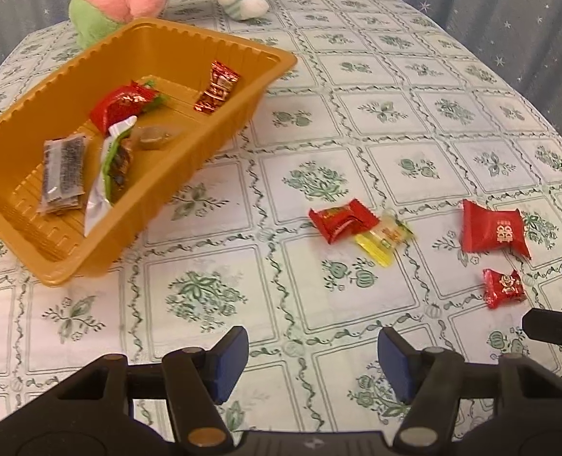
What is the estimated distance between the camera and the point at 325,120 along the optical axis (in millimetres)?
348

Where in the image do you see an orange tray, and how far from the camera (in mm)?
(245, 100), 261 mm

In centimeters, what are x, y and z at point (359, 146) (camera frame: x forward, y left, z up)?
(32.9, -7.3, 7.8)

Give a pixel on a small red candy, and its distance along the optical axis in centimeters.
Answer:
(503, 287), 23.0 centimeters

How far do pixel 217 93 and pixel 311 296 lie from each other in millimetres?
218

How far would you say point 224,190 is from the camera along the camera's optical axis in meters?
0.29

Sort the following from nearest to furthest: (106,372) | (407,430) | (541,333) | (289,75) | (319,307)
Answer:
(407,430) → (106,372) → (541,333) → (319,307) → (289,75)

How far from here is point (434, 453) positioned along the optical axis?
51 mm

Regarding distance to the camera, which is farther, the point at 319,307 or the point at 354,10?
the point at 354,10

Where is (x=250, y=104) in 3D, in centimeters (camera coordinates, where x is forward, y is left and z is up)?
(30.9, 2.9, 11.1)

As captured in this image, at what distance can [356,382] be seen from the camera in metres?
0.20

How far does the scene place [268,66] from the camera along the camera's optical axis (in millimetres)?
313

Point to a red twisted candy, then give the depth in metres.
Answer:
(342, 220), 0.255 metres

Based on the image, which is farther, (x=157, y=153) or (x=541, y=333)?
(x=157, y=153)

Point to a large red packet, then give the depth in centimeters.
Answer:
(492, 229), 25.3 centimeters

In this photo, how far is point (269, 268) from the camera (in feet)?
0.82

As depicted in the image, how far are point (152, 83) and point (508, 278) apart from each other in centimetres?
38.6

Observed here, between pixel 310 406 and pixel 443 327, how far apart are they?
0.11 meters

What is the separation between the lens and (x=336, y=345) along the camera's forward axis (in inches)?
8.63

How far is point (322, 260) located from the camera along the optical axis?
10.07 inches

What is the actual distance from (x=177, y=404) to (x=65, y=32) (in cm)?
71.1

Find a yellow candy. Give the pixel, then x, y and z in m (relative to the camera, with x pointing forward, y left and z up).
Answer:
(383, 235), at (0.257, -0.074, -0.005)
